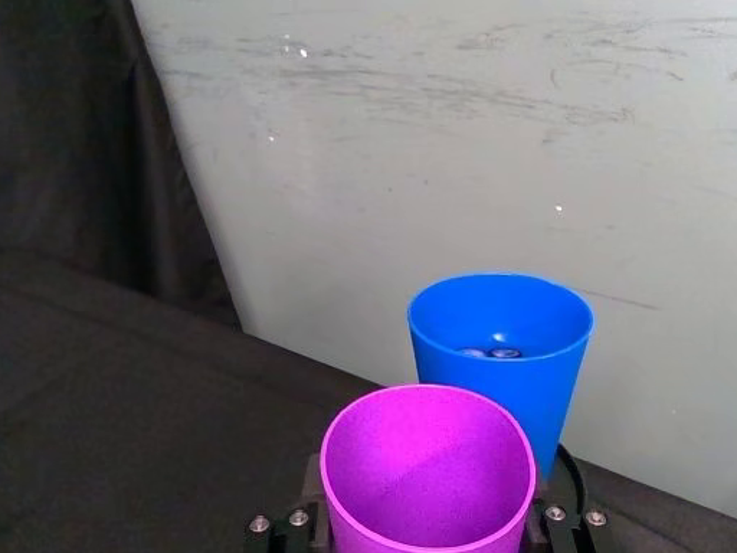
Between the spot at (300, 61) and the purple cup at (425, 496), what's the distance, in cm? Approx. 63.4cm.
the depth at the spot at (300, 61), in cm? Approx. 69.0cm.
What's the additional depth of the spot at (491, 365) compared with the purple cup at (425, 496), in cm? Approx. 4.3cm.
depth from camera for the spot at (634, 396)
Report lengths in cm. Approx. 62.5cm.
